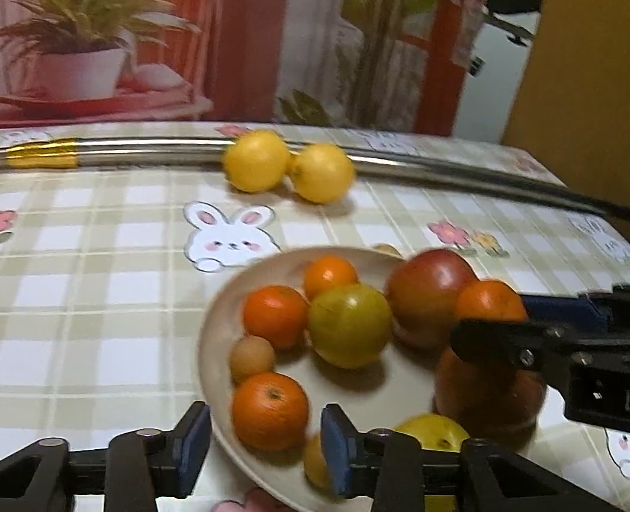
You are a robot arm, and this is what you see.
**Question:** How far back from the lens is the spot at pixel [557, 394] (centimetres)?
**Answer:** Around 27.0 cm.

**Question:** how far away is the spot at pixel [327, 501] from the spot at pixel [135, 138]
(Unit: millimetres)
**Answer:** Close to 367 mm.

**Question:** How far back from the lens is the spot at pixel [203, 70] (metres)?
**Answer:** About 0.680 m from the camera.

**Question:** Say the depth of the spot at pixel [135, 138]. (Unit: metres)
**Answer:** Depth: 0.401 m.

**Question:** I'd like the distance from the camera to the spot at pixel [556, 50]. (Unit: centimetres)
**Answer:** Estimated at 62.5 cm.

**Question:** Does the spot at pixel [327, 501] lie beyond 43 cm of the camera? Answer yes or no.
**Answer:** no

